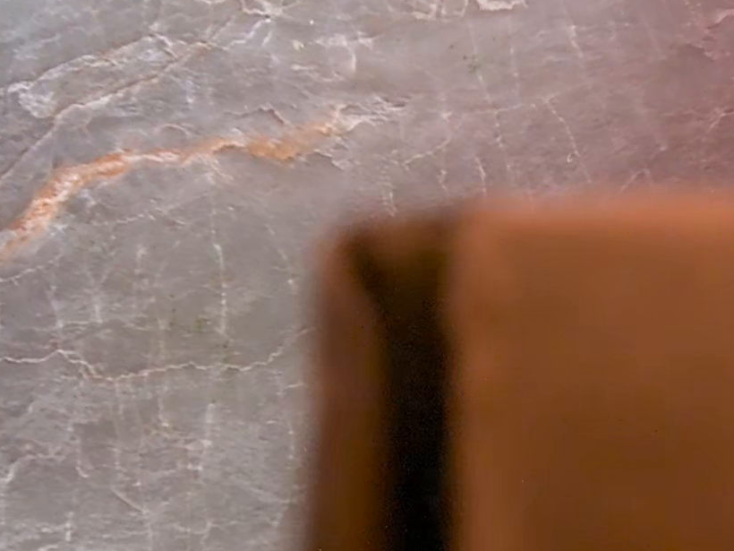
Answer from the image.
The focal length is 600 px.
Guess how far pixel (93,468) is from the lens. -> Roughly 155 mm from the viewpoint.
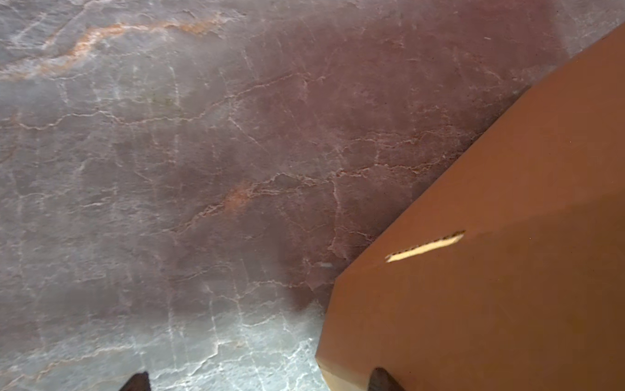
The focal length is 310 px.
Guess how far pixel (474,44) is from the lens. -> Roughly 270 mm from the viewpoint.
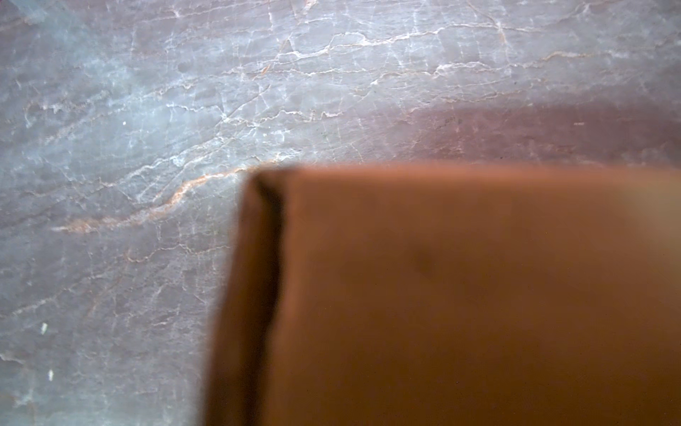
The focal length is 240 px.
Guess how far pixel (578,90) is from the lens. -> Roughly 171 mm from the viewpoint.
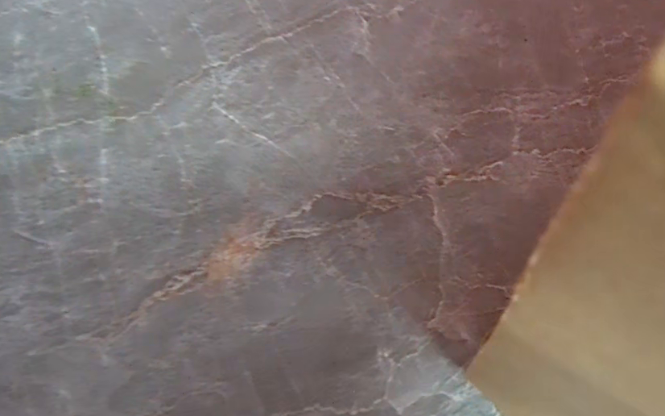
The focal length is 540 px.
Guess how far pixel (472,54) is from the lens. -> Roughly 188 mm from the viewpoint.
